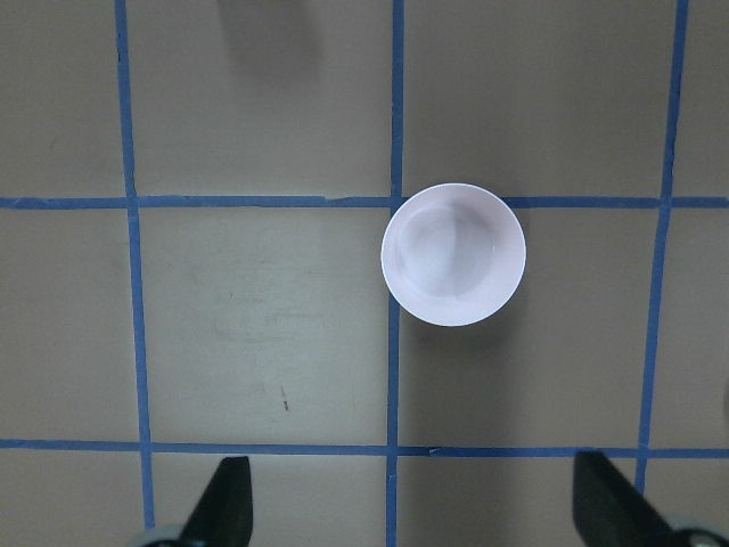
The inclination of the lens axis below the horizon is 80°.
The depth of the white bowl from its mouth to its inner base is 39 mm.
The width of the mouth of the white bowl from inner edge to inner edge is 109 mm.
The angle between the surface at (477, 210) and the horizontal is 53°.
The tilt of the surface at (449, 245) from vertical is 88°.
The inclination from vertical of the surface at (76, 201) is 90°.
